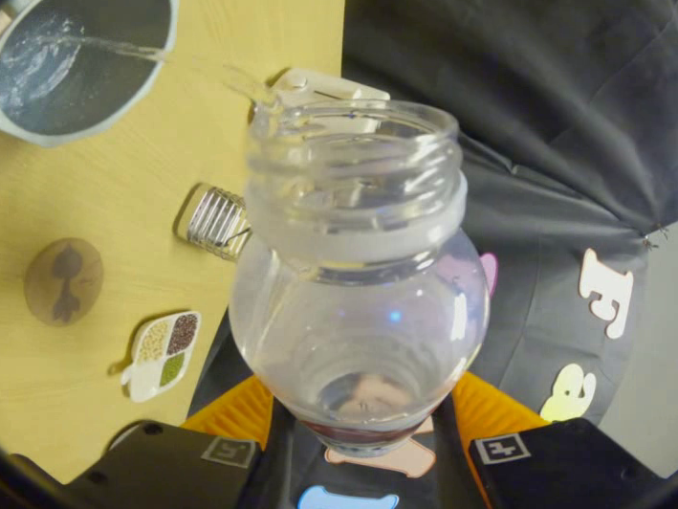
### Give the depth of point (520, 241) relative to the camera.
~765 millimeters

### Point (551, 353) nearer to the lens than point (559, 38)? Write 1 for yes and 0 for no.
0

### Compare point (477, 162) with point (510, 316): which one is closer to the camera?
Point (510, 316)

